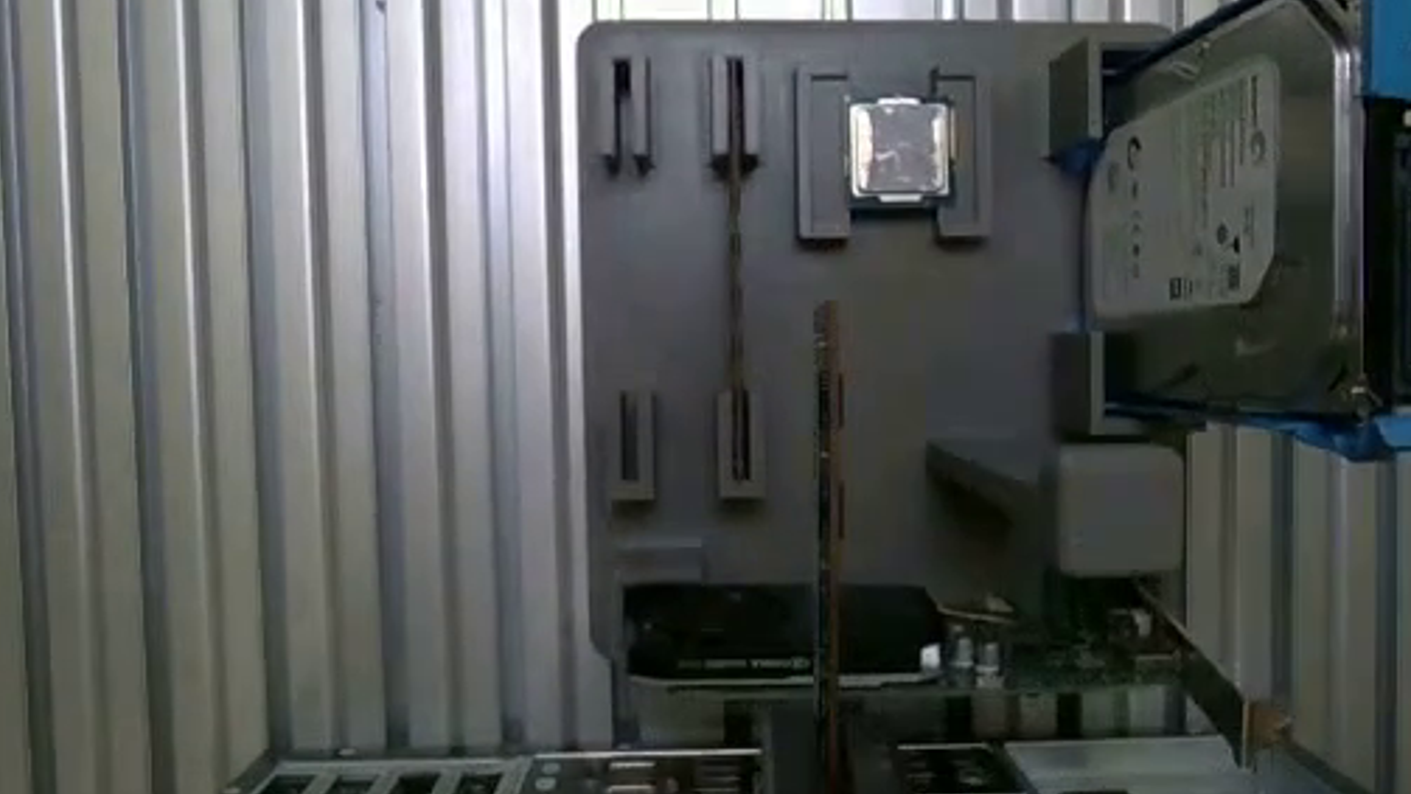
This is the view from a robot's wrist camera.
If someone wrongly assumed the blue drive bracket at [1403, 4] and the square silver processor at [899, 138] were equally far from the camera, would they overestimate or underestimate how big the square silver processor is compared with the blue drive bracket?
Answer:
underestimate
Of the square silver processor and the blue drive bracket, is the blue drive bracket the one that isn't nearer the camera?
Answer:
no
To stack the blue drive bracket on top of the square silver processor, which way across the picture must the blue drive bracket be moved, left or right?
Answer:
left
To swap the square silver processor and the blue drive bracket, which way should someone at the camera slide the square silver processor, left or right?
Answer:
right
